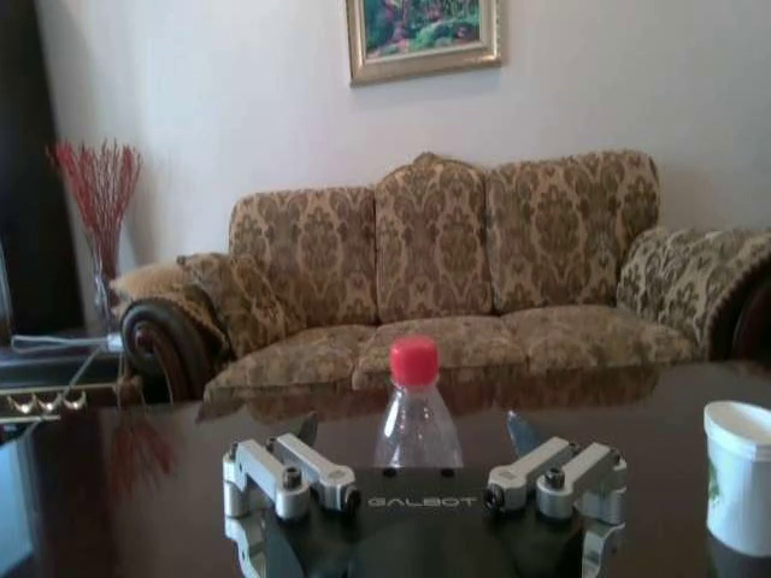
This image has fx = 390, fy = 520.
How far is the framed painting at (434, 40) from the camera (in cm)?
201.5
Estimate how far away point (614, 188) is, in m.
1.716
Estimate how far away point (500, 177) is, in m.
1.823
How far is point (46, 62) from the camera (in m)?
2.261
